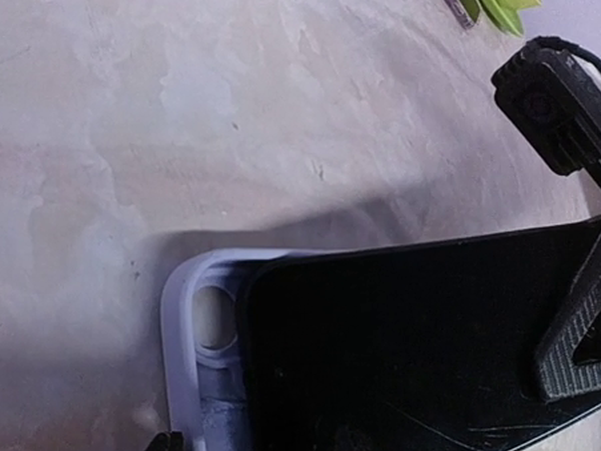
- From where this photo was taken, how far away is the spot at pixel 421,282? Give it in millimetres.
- Maybe 128 mm.
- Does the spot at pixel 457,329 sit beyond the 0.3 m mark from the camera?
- No
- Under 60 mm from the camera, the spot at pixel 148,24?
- No
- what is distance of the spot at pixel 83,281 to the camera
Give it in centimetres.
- 9.5 cm from the camera.
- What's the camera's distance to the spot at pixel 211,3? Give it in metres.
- Around 0.148 m.
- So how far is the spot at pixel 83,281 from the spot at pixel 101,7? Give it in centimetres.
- 7.8 cm or so.
